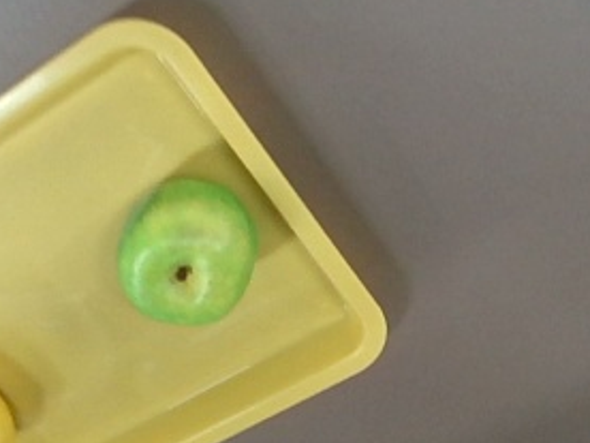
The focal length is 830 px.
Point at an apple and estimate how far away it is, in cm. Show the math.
Pixel: (187, 253)
Edges: (165, 321), (210, 183)
Size in the image = √((210 - 165)² + (321 - 183)²) = 145 px
Real size ≈ 8.0 cm
Distance from the camera = focal length · real size / size in the image = 830 · 8.0 / 145 = 45.8 cm
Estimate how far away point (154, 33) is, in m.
0.423
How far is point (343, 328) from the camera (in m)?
0.534
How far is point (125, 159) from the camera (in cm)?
48.8
